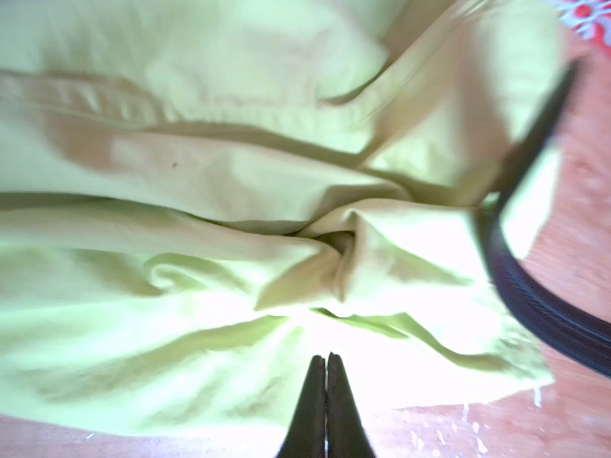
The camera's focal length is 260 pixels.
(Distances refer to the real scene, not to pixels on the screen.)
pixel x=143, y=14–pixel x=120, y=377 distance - 16.3 centimetres.
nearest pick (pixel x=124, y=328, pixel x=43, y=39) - Pixel x=43, y=39.
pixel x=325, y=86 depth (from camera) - 14.1 centimetres.
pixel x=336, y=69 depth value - 14.2 centimetres.
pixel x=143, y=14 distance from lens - 11.7 centimetres.
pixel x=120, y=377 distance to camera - 13.8 centimetres.
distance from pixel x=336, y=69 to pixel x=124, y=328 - 17.1 centimetres.
